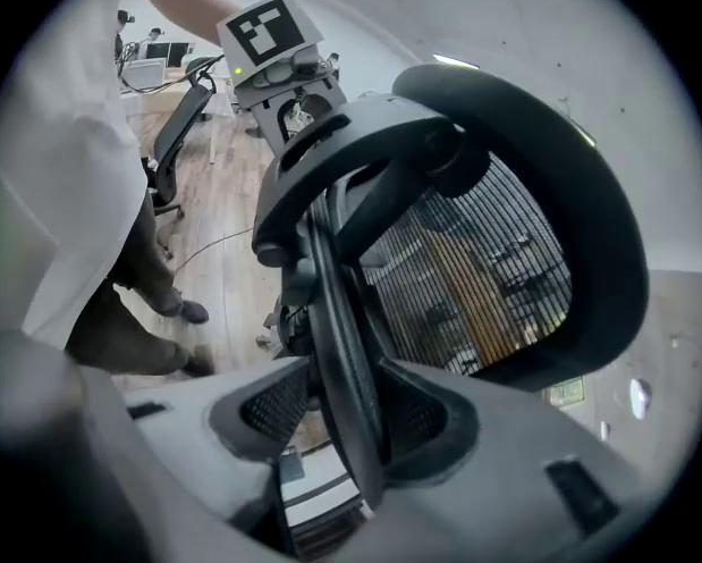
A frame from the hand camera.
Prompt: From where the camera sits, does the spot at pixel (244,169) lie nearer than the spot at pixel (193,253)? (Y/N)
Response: N

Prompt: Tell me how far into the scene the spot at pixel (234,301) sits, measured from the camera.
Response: 92.7 cm

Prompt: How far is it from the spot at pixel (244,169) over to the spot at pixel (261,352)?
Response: 178.2 cm

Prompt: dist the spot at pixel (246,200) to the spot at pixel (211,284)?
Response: 84.1 cm

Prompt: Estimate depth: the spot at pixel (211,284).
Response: 88.6 cm

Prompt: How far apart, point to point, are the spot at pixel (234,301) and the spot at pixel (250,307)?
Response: 10.5 cm

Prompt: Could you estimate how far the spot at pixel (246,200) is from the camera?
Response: 128.3 cm

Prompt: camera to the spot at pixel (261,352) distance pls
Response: 88.9 cm

